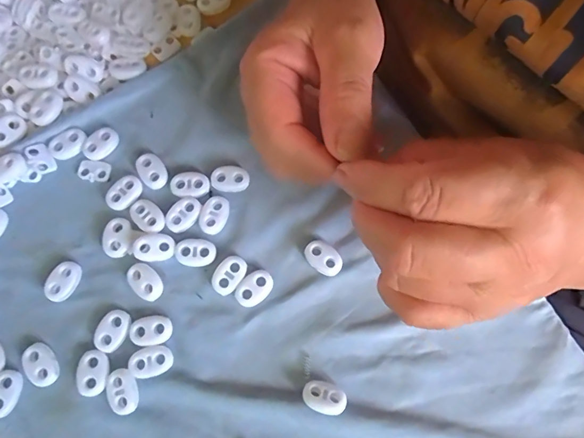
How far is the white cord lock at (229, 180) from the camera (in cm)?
24.3
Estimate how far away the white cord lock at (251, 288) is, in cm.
22.8
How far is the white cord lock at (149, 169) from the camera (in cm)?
24.4
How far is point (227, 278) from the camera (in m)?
0.227
